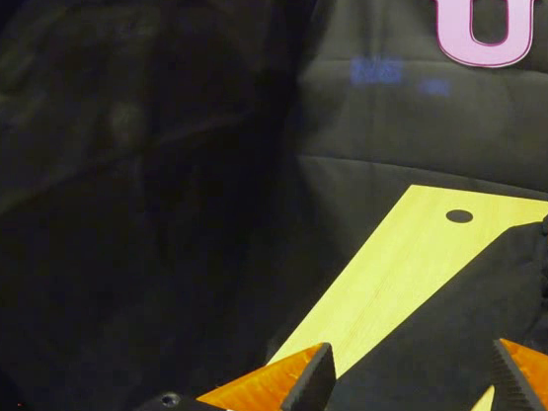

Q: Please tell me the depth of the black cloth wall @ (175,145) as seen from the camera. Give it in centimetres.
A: approximately 56.7 centimeters
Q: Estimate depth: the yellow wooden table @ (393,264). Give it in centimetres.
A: approximately 38.8 centimeters
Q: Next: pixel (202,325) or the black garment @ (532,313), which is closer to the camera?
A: the black garment @ (532,313)
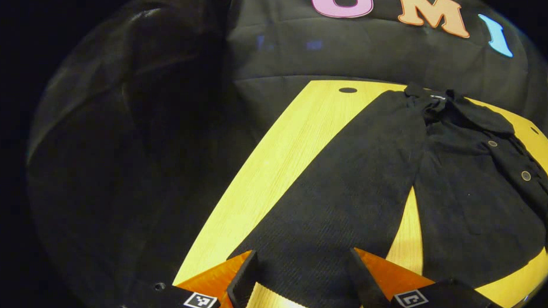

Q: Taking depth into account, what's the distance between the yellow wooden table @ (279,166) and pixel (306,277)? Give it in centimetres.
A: approximately 14.9 centimeters
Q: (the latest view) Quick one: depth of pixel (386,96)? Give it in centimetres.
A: approximately 35.4 centimeters
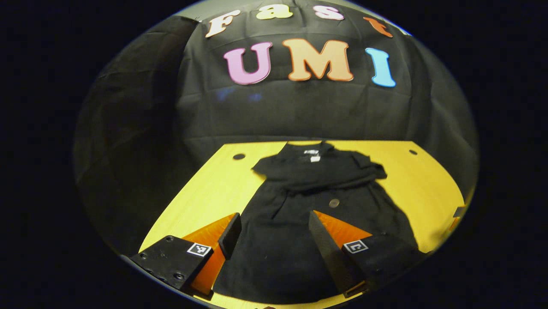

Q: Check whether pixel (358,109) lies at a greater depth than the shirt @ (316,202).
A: yep
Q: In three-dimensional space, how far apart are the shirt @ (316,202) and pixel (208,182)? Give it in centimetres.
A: approximately 30.6 centimeters
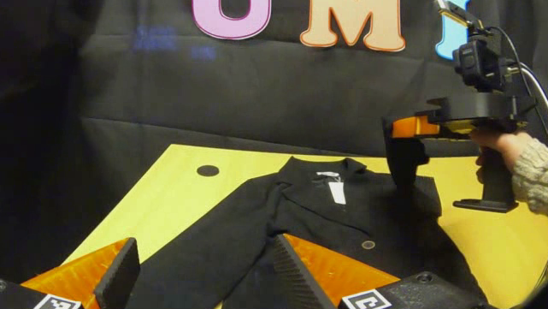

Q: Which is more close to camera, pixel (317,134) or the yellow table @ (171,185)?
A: the yellow table @ (171,185)
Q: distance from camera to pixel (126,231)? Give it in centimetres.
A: approximately 35.1 centimeters
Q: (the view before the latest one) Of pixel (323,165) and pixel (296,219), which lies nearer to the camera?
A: pixel (296,219)
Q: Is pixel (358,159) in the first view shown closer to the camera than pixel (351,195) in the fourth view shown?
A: nope
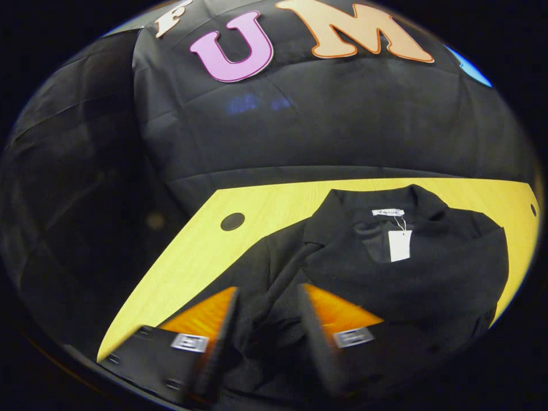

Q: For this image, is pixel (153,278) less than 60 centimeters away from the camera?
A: yep
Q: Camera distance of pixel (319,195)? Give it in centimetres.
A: approximately 34.5 centimeters
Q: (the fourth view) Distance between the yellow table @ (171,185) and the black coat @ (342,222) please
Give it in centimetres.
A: approximately 31.7 centimeters
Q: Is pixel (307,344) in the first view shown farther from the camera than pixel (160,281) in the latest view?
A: yep
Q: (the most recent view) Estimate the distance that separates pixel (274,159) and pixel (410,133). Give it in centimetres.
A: approximately 43.1 centimeters
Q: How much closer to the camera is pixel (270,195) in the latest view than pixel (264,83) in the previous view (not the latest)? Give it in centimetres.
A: 42.9 centimeters
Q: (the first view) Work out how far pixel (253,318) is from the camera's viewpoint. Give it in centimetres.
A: approximately 85.5 centimeters
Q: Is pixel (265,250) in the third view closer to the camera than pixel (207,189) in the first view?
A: yep
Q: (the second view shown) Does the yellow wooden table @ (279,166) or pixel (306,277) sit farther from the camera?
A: the yellow wooden table @ (279,166)
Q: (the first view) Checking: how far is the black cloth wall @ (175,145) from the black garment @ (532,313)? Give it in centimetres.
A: approximately 62.2 centimeters
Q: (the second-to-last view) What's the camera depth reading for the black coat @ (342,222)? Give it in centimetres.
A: approximately 42.3 centimeters
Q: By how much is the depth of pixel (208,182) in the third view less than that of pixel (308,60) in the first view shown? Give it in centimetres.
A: 51.0 centimeters
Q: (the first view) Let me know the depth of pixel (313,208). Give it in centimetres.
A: approximately 100.2 centimeters
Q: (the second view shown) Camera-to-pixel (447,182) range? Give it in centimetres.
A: approximately 14.0 centimeters
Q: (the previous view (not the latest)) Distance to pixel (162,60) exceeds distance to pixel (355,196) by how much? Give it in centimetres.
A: approximately 28.1 centimeters
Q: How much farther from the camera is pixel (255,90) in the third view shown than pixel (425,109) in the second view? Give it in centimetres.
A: 41.7 centimeters
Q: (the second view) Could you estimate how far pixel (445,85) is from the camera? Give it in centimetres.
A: approximately 48.6 centimeters
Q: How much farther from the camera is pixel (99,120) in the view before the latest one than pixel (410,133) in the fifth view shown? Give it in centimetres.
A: 41.5 centimeters
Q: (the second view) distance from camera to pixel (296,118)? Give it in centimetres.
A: approximately 33.5 centimeters
